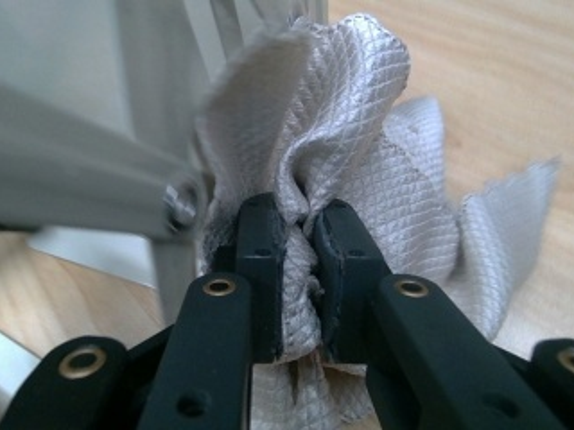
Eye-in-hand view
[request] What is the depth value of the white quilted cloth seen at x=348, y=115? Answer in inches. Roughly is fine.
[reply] 4
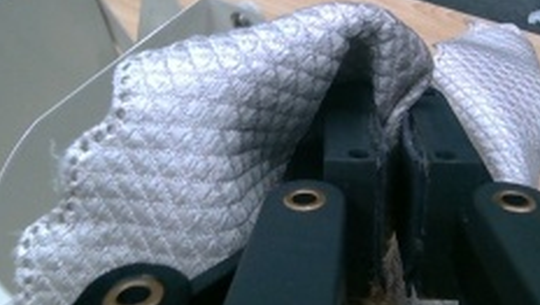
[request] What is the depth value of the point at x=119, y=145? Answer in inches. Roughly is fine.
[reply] 3
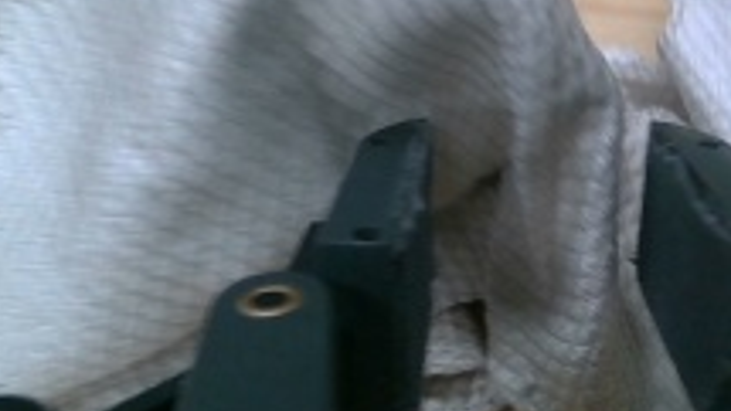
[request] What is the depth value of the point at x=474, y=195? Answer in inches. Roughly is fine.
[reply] 4
